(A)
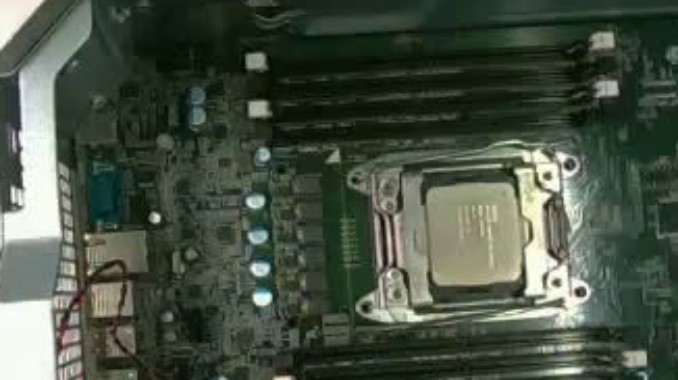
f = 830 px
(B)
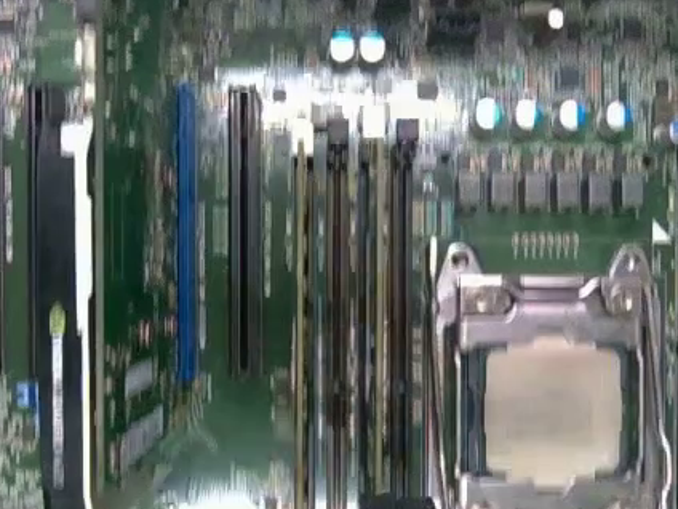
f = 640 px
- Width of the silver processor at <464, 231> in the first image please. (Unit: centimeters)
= 4.2
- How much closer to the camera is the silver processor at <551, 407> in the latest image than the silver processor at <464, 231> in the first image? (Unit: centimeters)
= 15.5
